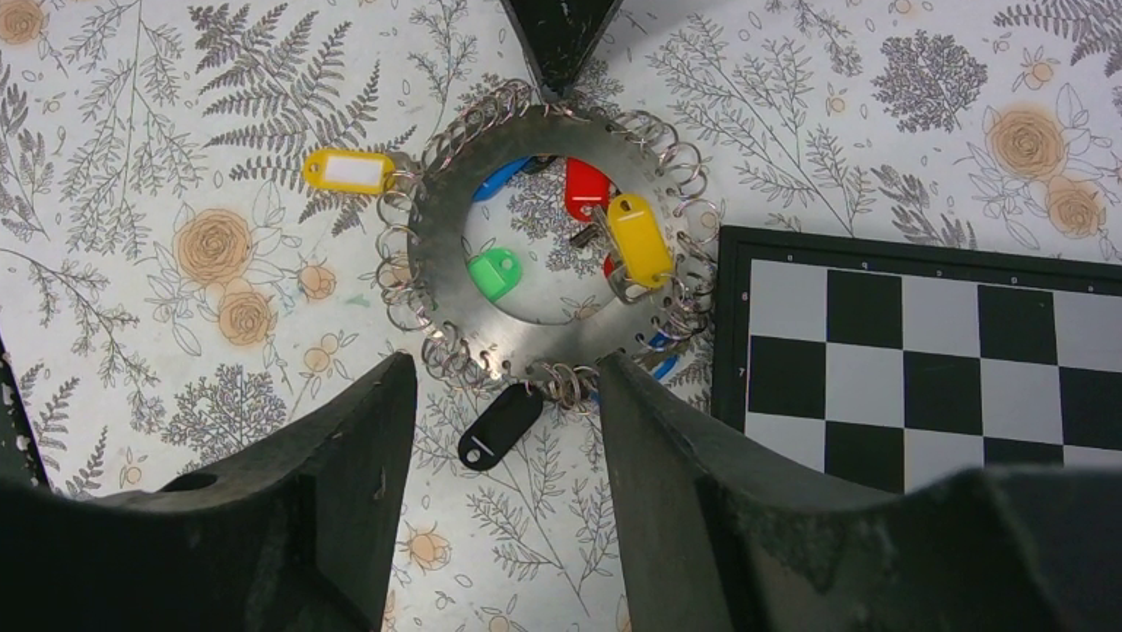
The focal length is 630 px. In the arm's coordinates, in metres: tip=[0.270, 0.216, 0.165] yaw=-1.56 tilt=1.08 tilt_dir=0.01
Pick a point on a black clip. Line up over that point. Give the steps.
Black clip: pixel (505, 421)
Where the gripper would land: (510, 394)
Error right in the image ≈ -0.002 m
Error up in the image ≈ -0.012 m
Image right, in the arm's axes = (cos(yaw), sin(yaw)) = (cos(-1.56), sin(-1.56)) = (0.011, -1.000)
Image up, in the arm's axes = (-sin(yaw), cos(yaw)) = (1.000, 0.011)
Move = error right × image right + error up × image up = -0.002 × (0.011, -1.000) + (-0.012) × (1.000, 0.011) = (-0.012, 0.002) m
Goal = tip + move = (0.270, 0.216) + (-0.012, 0.002) = (0.258, 0.218) m
Distance to move = √((-0.012)² + 0.002²) = 0.012 m
Already lined up (within 0.02 m)? 0.012 < 0.02, so yes
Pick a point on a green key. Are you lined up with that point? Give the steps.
Green key: pixel (496, 266)
Where the gripper would land: (510, 394)
Error right in the image ≈ -0.006 m
Error up in the image ≈ 0.063 m
Image right, in the arm's axes = (cos(yaw), sin(yaw)) = (cos(-1.56), sin(-1.56)) = (0.011, -1.000)
Image up, in the arm's axes = (-sin(yaw), cos(yaw)) = (1.000, 0.011)
Move = error right × image right + error up × image up = -0.006 × (0.011, -1.000) + 0.063 × (1.000, 0.011) = (0.063, 0.007) m
Goal = tip + move = (0.270, 0.216) + (0.063, 0.007) = (0.333, 0.223) m
Distance to move = √(0.063² + 0.007²) = 0.063 m
Lined up (within 0.02 m)? 0.063 ≥ 0.02, so no
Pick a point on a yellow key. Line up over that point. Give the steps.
Yellow key: pixel (629, 215)
Where the gripper would land: (510, 394)
Error right in the image ≈ 0.059 m
Error up in the image ≈ 0.086 m
Image right, in the arm's axes = (cos(yaw), sin(yaw)) = (cos(-1.56), sin(-1.56)) = (0.011, -1.000)
Image up, in the arm's axes = (-sin(yaw), cos(yaw)) = (1.000, 0.011)
Move = error right × image right + error up × image up = 0.059 × (0.011, -1.000) + 0.086 × (1.000, 0.011) = (0.087, -0.058) m
Goal = tip + move = (0.270, 0.216) + (0.087, -0.058) = (0.357, 0.158) m
Distance to move = √(0.087² + (-0.058)²) = 0.105 m
Already lined up (within 0.02 m)? 0.105 ≥ 0.02, so no
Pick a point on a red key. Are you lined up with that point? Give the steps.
Red key: pixel (587, 187)
Where the gripper would land: (510, 394)
Error right in the image ≈ 0.039 m
Error up in the image ≈ 0.104 m
Image right, in the arm's axes = (cos(yaw), sin(yaw)) = (cos(-1.56), sin(-1.56)) = (0.011, -1.000)
Image up, in the arm's axes = (-sin(yaw), cos(yaw)) = (1.000, 0.011)
Move = error right × image right + error up × image up = 0.039 × (0.011, -1.000) + 0.104 × (1.000, 0.011) = (0.104, -0.038) m
Goal = tip + move = (0.270, 0.216) + (0.104, -0.038) = (0.374, 0.178) m
Distance to move = √(0.104² + (-0.038)²) = 0.111 m
Lined up (within 0.02 m)? 0.111 ≥ 0.02, so no
